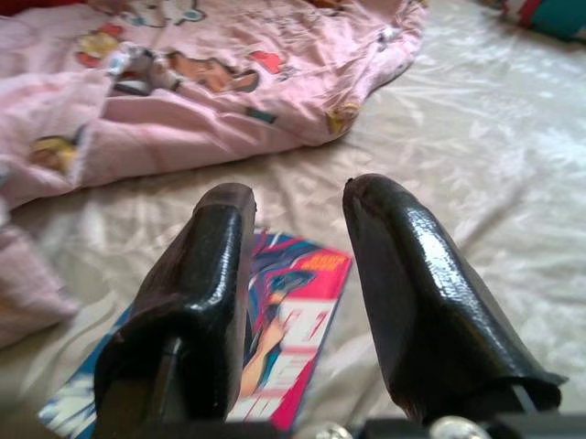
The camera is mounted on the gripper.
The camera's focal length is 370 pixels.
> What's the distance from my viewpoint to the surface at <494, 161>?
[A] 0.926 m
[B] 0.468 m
[B] 0.468 m
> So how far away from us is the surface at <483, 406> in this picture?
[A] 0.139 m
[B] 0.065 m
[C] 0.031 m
[B] 0.065 m
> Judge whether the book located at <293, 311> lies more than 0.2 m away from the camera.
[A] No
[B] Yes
[B] Yes
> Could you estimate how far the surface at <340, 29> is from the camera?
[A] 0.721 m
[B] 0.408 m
[A] 0.721 m
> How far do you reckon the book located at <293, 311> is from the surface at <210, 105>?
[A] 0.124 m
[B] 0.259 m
[B] 0.259 m
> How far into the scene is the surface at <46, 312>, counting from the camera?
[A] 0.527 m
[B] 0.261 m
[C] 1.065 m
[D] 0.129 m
[B] 0.261 m
